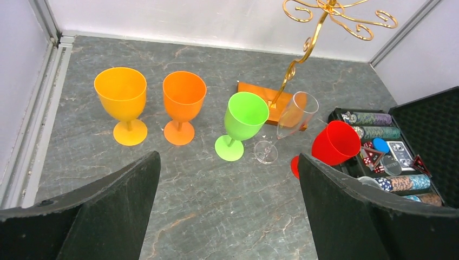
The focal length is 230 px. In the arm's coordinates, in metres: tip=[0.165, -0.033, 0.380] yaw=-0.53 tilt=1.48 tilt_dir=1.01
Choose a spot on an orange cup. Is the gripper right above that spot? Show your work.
Orange cup: pixel (184, 86)
Spot straight below the gripper: (183, 245)
Offset right in the picture ≈ -0.039 m
Offset up in the picture ≈ 0.284 m
Picture right, in the arm's axes = (cos(yaw), sin(yaw)) = (cos(-0.53), sin(-0.53)) = (0.863, -0.506)
Picture up, in the arm's axes = (-sin(yaw), cos(yaw)) = (0.506, 0.863)
Move = offset right × picture right + offset up × picture up = -0.039 × (0.863, -0.506) + 0.284 × (0.506, 0.863) = (0.110, 0.265) m
Target = tip + move = (0.165, -0.033) + (0.110, 0.265) = (0.275, 0.232) m
Length of the move = √(0.110² + 0.265²) = 0.287 m
Lined up (within 0.02 m)? 0.287 ≥ 0.02, so no
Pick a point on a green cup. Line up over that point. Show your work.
Green cup: pixel (247, 110)
Spot straight below the gripper: (183, 245)
Offset right in the picture ≈ 0.100 m
Offset up in the picture ≈ 0.249 m
Picture right, in the arm's axes = (cos(yaw), sin(yaw)) = (cos(-0.53), sin(-0.53)) = (0.863, -0.506)
Picture up, in the arm's axes = (-sin(yaw), cos(yaw)) = (0.506, 0.863)
Move = offset right × picture right + offset up × picture up = 0.100 × (0.863, -0.506) + 0.249 × (0.506, 0.863) = (0.212, 0.164) m
Target = tip + move = (0.165, -0.033) + (0.212, 0.164) = (0.377, 0.131) m
Length of the move = √(0.212² + 0.164²) = 0.268 m
Lined up already (within 0.02 m)? 0.268 ≥ 0.02, so no
